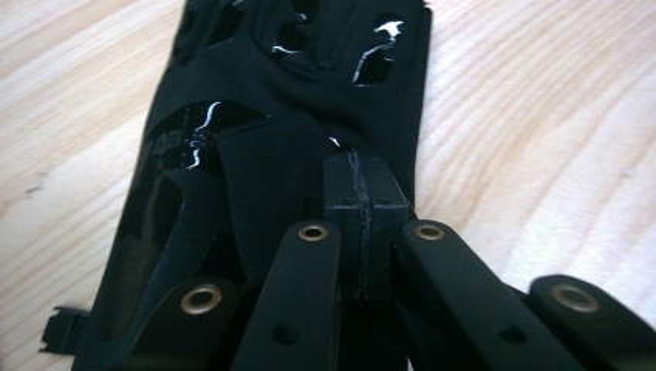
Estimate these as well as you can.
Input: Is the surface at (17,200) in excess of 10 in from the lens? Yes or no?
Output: No
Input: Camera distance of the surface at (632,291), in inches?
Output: 4.0 in
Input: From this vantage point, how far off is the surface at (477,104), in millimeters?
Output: 123 mm
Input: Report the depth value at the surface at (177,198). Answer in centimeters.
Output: 10.0 cm
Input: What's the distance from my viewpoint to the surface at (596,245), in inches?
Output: 4.2 in
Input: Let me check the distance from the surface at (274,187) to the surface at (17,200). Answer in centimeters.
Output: 9.8 cm
